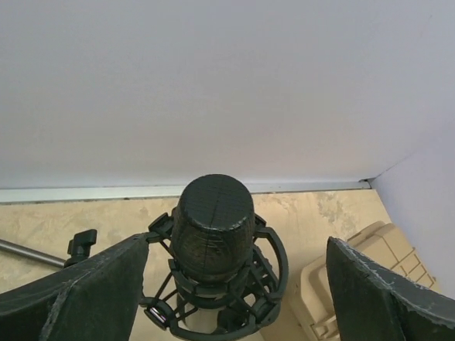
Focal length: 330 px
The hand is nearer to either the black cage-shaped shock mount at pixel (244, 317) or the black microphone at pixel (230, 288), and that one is the black microphone.
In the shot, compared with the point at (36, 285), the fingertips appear higher.
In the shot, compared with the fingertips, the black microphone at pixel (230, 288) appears lower.
